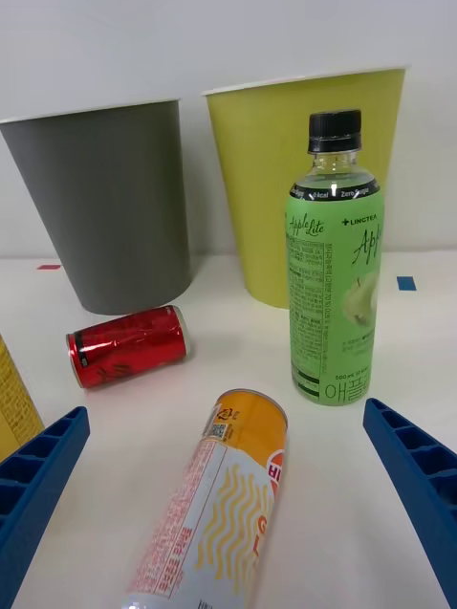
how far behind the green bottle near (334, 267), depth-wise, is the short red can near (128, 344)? 95 mm
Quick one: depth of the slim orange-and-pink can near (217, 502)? 182 mm
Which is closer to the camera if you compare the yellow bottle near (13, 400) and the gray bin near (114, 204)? The yellow bottle
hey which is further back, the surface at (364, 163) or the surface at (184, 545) The surface at (364, 163)
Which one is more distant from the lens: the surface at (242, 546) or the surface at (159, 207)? The surface at (159, 207)
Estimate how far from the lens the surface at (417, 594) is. 182 mm
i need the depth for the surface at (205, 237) 603 mm
